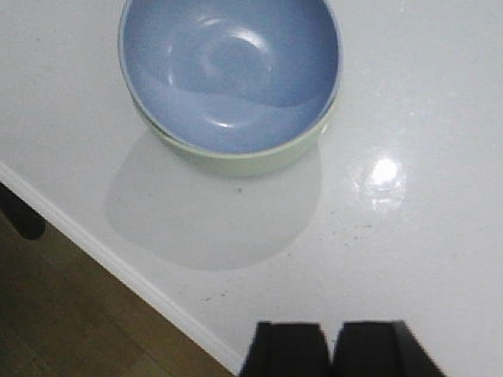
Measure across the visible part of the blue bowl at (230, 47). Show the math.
Real span ≈ 13.5 cm
Edges: (127, 1), (330, 103)
Span in pixels = √((330 − 127)² + (103 − 1)²) = 227 px
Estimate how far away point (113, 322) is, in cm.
110.7
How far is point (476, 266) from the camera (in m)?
0.39
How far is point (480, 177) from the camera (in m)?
0.42
